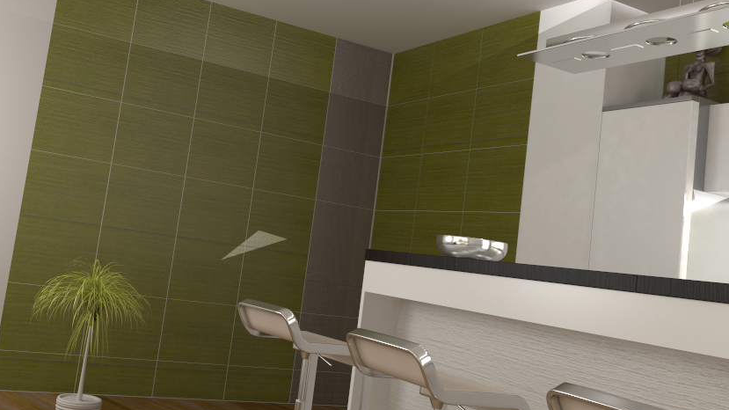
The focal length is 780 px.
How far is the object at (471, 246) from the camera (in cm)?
349.1
